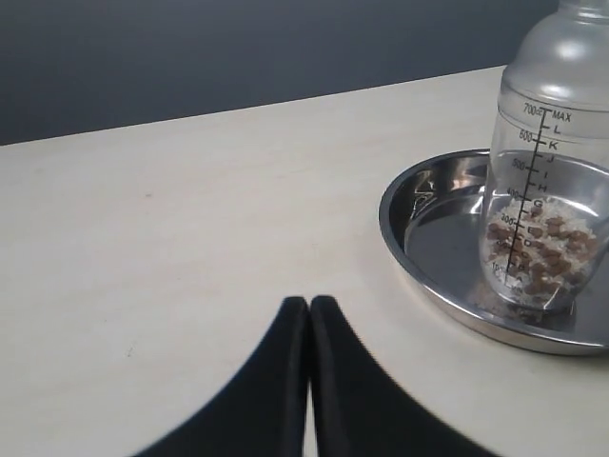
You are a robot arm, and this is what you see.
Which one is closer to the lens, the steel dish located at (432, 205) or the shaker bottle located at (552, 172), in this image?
The nearer one is the shaker bottle.
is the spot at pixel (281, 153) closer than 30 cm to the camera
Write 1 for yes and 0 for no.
0
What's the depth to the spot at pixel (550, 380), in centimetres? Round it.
Close to 29 cm.
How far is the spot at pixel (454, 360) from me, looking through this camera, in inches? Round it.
12 in.
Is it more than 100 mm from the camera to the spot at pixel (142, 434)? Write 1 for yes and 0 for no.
1
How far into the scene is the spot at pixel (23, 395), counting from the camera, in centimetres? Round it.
Depth: 31 cm.
